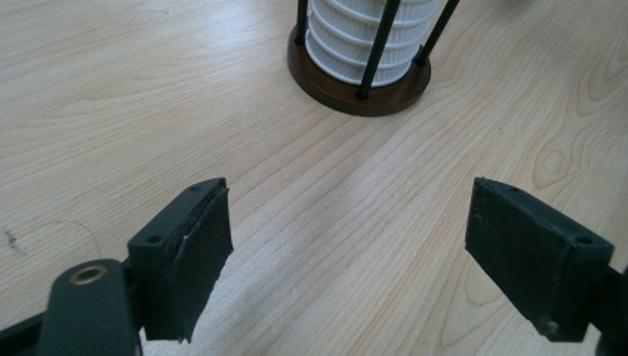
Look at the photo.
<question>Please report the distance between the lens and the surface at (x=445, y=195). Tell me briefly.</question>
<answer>That's 19.5 centimetres.</answer>
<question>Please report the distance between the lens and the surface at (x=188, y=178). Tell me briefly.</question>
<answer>That's 17.6 centimetres.</answer>
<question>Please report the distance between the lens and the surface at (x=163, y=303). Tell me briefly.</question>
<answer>That's 6.6 centimetres.</answer>
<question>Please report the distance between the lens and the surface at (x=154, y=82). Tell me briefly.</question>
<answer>That's 20.7 centimetres.</answer>
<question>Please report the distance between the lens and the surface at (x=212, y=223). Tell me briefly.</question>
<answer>That's 8.5 centimetres.</answer>
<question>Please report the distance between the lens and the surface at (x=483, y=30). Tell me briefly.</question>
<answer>That's 29.9 centimetres.</answer>
